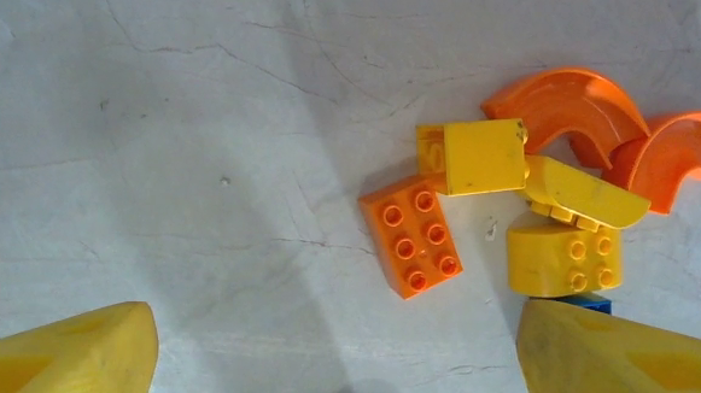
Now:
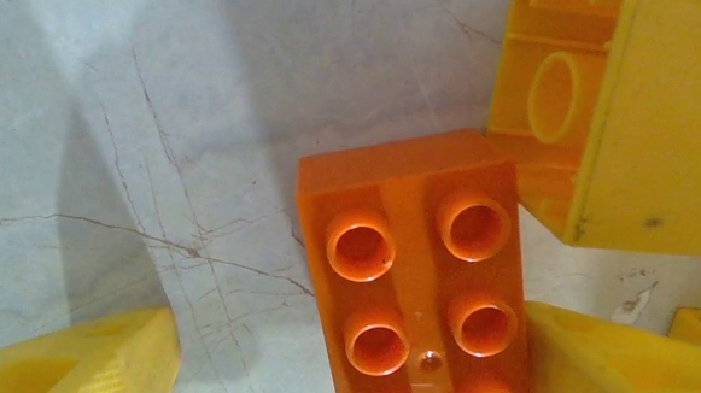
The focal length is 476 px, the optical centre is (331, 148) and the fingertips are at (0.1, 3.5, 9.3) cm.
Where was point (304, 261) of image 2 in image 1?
[367, 236]
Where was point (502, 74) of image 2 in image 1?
[419, 153]
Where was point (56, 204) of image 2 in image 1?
[268, 235]
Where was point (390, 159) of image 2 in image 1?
[392, 188]
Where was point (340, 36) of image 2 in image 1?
[363, 152]
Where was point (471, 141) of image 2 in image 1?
[415, 177]
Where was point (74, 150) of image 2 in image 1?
[274, 211]
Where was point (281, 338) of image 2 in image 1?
[360, 276]
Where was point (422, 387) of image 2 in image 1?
[423, 263]
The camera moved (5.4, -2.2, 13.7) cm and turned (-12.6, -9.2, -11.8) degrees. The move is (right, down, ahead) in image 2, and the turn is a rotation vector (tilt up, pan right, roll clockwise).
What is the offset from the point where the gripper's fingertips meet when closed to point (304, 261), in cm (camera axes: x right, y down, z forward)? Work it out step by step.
Same point in image 1: (367, 236)
Lens distortion: small
With the camera's turn undone = (367, 236) rotated by (12.6, 9.2, 11.8) degrees = (436, 145)
Disparity in x = 436 - 304 = 132 px
Pixels from centre = 436 - 331 = 105 px
Depth = (focal length * move right - pixels from centre * move ahead) / disparity = (476 * 5.4 - 105 * 13.7) / 132 = (2570.4 - 1438.5) / 132 = 1131.9 / 132 = 8.6 cm
Right of the camera = (x - centre x) * depth / focal length = (304 - 331) * 8.6 / 476 = -0.5 cm
Down from the camera = (y - centre y) * depth / focal length = (261 - 148) * 8.6 / 476 = 2.0 cm
Offset = (right, down, depth) - fingertips = (-0.5, 2.0, 8.6) - (0.1, 3.5, 9.3) = (-0.6, -1.5, -0.7) cm
Would the fingertips close on that exact spot? maybe
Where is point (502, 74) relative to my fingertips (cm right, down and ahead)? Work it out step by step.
Same point in image 1: (419, 153)
Lens distortion: small
With the camera's turn undone = (419, 153) rotated by (12.6, 9.2, 11.8) degrees = (511, 73)
Disparity in x = 511 - 502 = 9 px, too small to triangulate
Estimated depth ≈ 8.0 cm
Right of the camera = (x - centre x) * depth / focal length = (502 - 331) * 8.0 / 476 = 2.9 cm
Down from the camera = (y - centre y) * depth / focal length = (74 - 148) * 8.0 / 476 = -1.2 cm
Offset = (right, down, depth) - fingertips = (2.9, -1.2, 8.0) - (0.1, 3.5, 9.3) = (2.8, -4.7, -1.3) cm
Would the fingertips close on that exact spot? no
